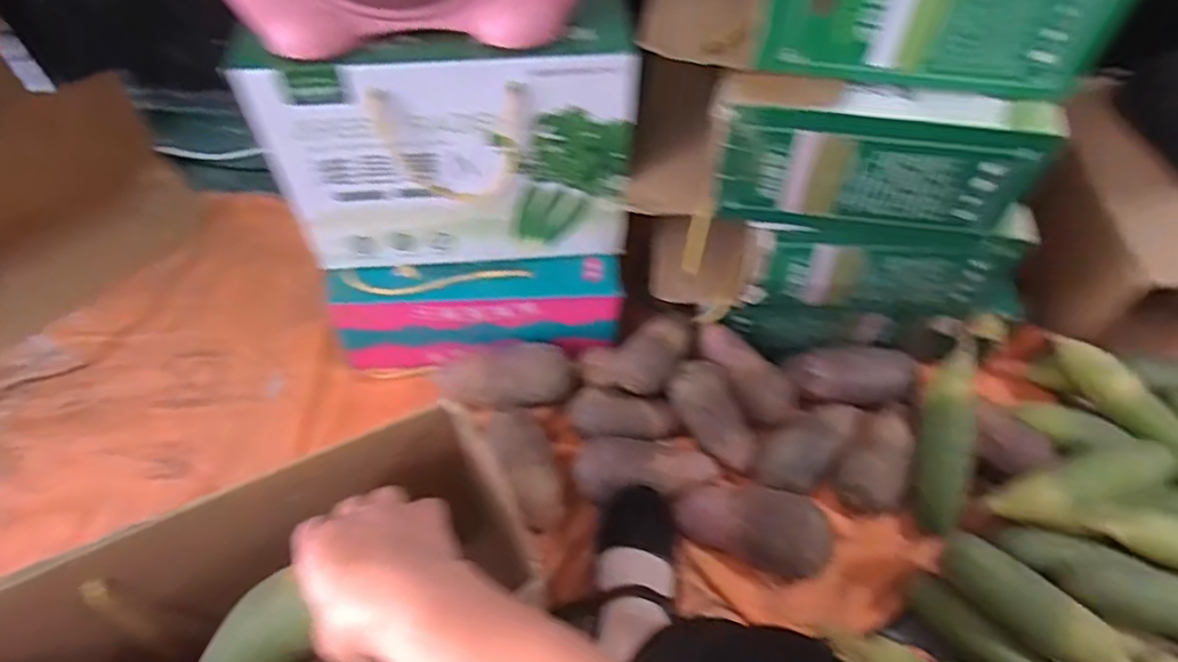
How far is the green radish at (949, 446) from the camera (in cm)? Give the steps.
Edge pixels: (960, 337), (946, 534)
True size ~ 22.1 cm
Apparent size = sqrt((960 - 946)**2 + (534 - 337)**2) = 197 px
Focal length ~ 700 px
Distance from the camera = focal length * true size / apparent size = 700 * 22.1 / 197 = 78.5 cm
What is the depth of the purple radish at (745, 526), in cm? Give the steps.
Edge pixels: (677, 498), (832, 553)
True size ~ 17.4 cm
Apparent size = sqrt((832 - 677)**2 + (553 - 498)**2) = 164 px
Distance from the camera = focal length * true size / apparent size = 700 * 17.4 / 164 = 74.3 cm
